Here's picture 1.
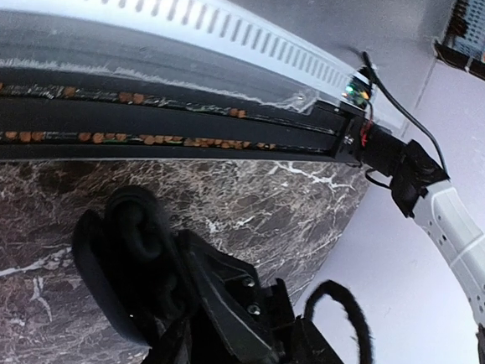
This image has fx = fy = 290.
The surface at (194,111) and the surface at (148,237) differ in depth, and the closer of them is the surface at (148,237).
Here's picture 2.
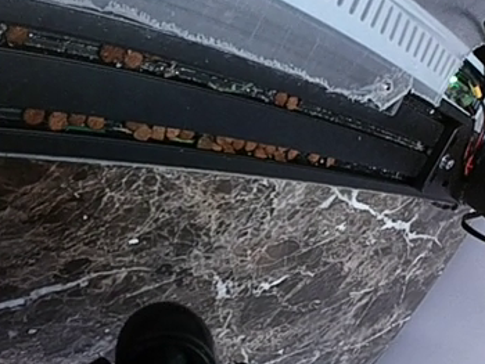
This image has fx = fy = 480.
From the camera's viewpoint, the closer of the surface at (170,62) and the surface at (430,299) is the surface at (170,62).
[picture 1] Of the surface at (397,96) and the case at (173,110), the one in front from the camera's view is the case at (173,110).
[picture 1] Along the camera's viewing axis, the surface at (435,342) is 51.4 centimetres out.
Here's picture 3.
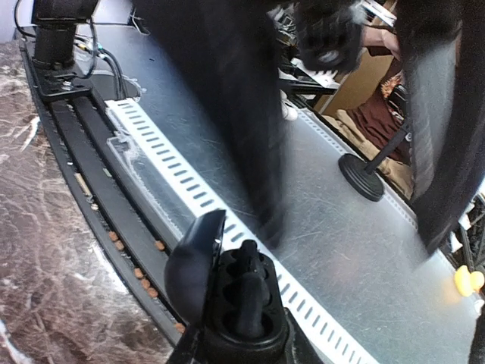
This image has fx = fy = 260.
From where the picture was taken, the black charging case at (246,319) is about 6.2 centimetres away.
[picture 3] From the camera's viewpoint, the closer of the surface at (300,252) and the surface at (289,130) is the surface at (300,252).
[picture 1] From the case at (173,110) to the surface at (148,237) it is 12.1 centimetres.
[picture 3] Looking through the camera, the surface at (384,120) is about 74.3 centimetres away.
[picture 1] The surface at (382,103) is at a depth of 41.6 centimetres.
